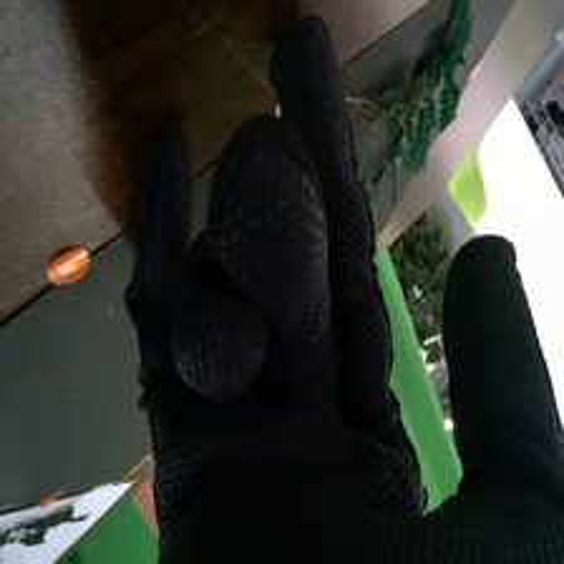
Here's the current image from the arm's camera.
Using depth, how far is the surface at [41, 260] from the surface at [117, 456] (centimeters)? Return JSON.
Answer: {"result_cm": 21.8}
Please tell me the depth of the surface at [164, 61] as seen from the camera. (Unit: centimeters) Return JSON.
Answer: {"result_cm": 8.3}
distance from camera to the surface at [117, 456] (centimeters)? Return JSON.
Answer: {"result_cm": 27.5}
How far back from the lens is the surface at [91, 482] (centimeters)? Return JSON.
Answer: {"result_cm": 27.1}
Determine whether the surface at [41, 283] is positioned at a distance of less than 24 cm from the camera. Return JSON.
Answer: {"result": true}
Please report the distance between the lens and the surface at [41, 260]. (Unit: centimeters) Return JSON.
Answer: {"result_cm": 9.9}
